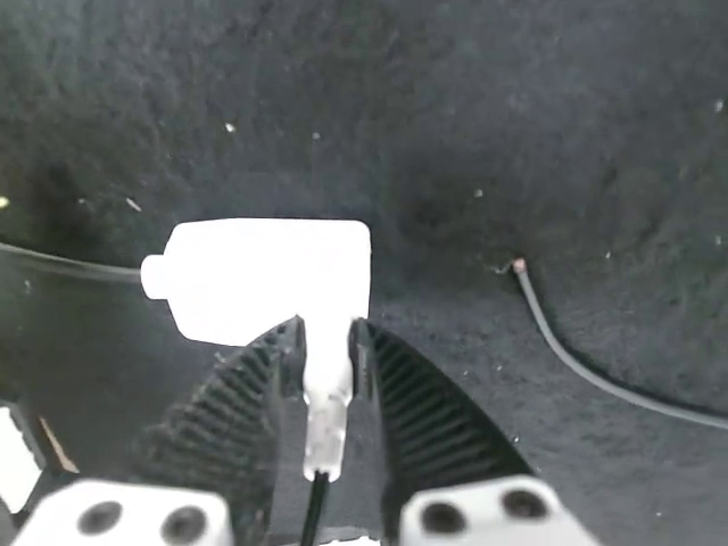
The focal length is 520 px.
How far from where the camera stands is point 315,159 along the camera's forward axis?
0.117 metres

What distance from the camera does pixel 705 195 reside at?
0.120 m

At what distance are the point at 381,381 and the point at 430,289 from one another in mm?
42

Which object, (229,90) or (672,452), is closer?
(229,90)

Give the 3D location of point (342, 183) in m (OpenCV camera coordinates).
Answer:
(-0.003, -0.019, 0.120)

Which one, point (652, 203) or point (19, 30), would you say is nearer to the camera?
point (19, 30)

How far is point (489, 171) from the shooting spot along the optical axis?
11.7 centimetres

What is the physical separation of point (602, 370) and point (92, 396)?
0.170 m

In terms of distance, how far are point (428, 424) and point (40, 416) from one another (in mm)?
166

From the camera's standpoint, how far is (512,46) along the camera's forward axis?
0.099 metres

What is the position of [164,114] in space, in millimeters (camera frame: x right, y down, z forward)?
(-41, -32, 111)

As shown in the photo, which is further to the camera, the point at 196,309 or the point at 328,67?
the point at 196,309

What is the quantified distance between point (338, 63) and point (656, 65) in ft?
0.204

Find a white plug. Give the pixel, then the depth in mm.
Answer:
(274,279), 130 mm

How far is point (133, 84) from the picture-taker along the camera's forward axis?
0.107 m

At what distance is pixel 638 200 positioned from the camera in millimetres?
121

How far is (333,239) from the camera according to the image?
12.8cm

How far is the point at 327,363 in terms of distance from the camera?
0.407 feet
